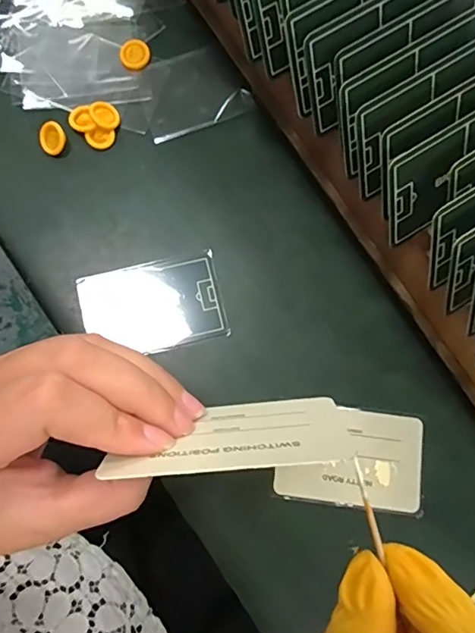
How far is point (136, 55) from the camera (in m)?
0.338
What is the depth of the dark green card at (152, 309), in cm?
30.9
